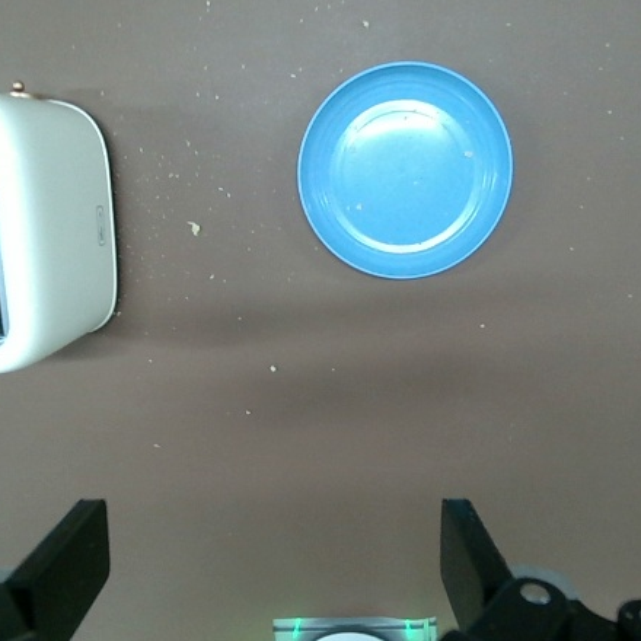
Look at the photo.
Could you tell me the side and height adjustment to line the gripper up with the plate at x=405, y=166, in millimetres? A rough figure will do.

99 mm to the right, then 153 mm up

Report the distance the plate at x=405, y=166 lies ahead of the fingertips along the gripper's heading. (in millimetres) A rough figure will do.

approximately 392 mm

